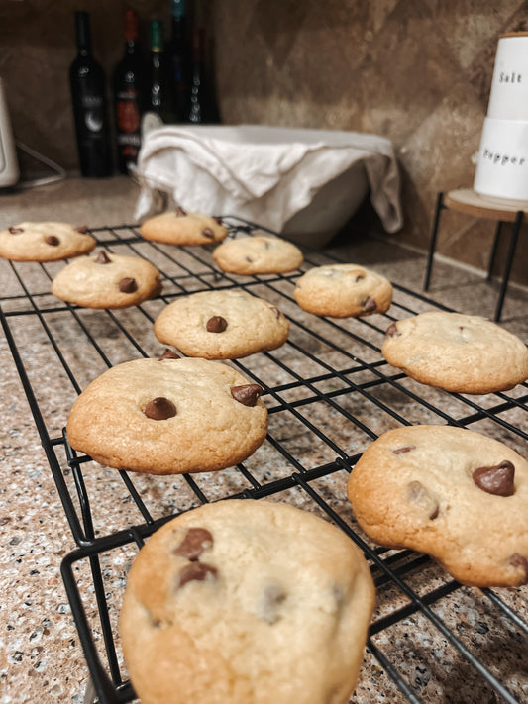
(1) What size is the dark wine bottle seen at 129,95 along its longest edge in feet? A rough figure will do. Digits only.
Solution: 1
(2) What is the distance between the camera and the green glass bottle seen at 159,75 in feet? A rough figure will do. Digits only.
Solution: 4
